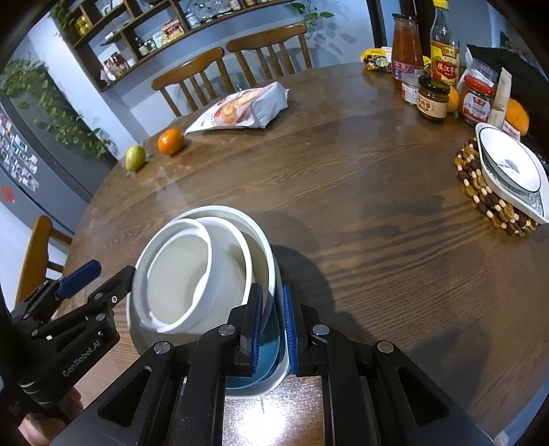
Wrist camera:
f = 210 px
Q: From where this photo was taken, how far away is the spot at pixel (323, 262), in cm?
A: 19.4 cm
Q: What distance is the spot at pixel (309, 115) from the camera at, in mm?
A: 330 mm
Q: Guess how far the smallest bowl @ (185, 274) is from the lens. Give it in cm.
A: 17.2 cm
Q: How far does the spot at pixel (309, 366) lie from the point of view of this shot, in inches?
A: 2.5 in
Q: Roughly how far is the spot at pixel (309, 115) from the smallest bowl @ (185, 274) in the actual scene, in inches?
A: 12.9 in
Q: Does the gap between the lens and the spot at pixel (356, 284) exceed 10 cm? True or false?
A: true
